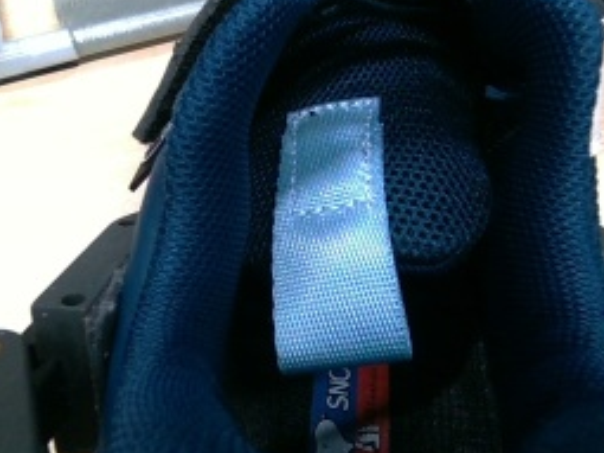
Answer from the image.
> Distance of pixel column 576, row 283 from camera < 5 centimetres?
no
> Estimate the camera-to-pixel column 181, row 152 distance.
6.8 centimetres
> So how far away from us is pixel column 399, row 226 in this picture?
7.2 centimetres
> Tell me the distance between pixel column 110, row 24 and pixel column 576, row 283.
18.0 centimetres
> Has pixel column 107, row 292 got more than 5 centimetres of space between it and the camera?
yes
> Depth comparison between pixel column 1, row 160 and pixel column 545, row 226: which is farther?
pixel column 1, row 160
